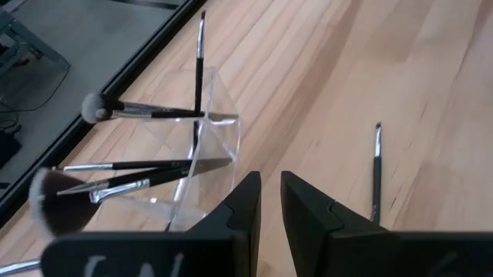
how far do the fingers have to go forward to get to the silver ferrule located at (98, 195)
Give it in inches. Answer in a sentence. In the pointing direction, the distance still to close between the jaws and the silver ferrule located at (98, 195) is 2 inches.
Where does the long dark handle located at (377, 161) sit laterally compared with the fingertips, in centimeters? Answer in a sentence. The arm's lateral step to align the jaws with the long dark handle located at (377, 161) is 10 centimeters to the right.
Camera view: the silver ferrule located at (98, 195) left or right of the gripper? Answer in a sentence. Relative to the gripper, the silver ferrule located at (98, 195) is on the left.
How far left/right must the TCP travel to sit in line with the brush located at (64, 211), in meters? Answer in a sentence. With respect to the gripper tips, the lateral displacement of the brush located at (64, 211) is 0.12 meters to the left.
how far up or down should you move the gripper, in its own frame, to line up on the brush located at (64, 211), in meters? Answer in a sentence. For the arm to point straight at the brush located at (64, 211), its up/down shift in gripper coordinates is 0.04 meters down.
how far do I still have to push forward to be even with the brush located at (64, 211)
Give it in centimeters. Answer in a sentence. Counting only the direction the gripper points, the brush located at (64, 211) is ahead of the jaw tips by 3 centimeters.
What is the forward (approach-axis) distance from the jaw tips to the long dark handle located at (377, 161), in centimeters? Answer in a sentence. Looking down the gripper's axis, the fingertips are behind the long dark handle located at (377, 161) by 10 centimeters.
